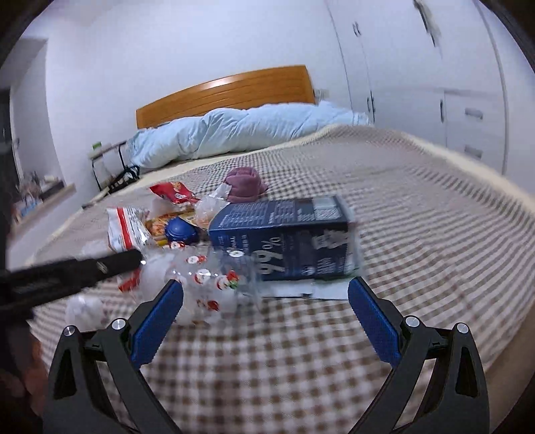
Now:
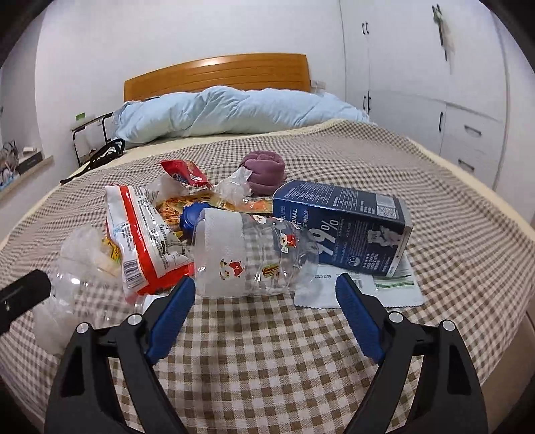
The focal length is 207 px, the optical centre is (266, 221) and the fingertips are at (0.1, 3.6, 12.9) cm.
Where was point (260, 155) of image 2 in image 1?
[239, 171]
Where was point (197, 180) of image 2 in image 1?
[181, 198]
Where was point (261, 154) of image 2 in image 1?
[239, 170]
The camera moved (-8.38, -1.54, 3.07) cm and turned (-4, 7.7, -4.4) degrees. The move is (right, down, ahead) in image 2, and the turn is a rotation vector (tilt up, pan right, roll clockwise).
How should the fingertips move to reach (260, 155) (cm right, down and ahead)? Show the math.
Match in image 1: (239, 171)
Lens distortion: small
Without the rotation = (239, 171) rotated by (4, -7.7, 4.4) degrees = (214, 151)
Parallax in x = 214 - 260 = -46 px
Pixels from centre = 214 - 266 = -52 px
Depth = (focal length × move right - pixels from centre × move ahead) / parallax = (207 × (-8.38) - (-52) × 3.07) / (-46) = (-1734.66 - (-159.64)) / (-46) = -1575.02 / (-46) = 34.2 cm
Right of the camera ≈ -0.9 cm
Down from the camera ≈ -11.3 cm
Offset = (right, down, depth) - fingertips = (-0.9, -11.3, 34.2) - (0.1, 3.6, 12.9) = (-1.0, -14.9, 21.3) cm
Would the fingertips close on that exact spot? no
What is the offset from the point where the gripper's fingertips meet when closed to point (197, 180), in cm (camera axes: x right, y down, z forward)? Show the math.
Match in image 1: (181, 198)
Lens distortion: small
Without the rotation = (181, 198) rotated by (4, -7.7, 4.4) degrees = (148, 173)
Parallax in x = 148 - 197 = -49 px
Pixels from centre = 148 - 266 = -118 px
Depth = (focal length × move right - pixels from centre × move ahead) / parallax = (207 × (-8.38) - (-118) × 3.07) / (-49) = (-1734.66 - (-362.26)) / (-49) = -1372.4 / (-49) = 28.0 cm
Right of the camera ≈ -9.8 cm
Down from the camera ≈ -5.8 cm
Offset = (right, down, depth) - fingertips = (-9.8, -5.8, 28.0) - (0.1, 3.6, 12.9) = (-9.9, -9.4, 15.1) cm
Would the fingertips close on that exact spot? no
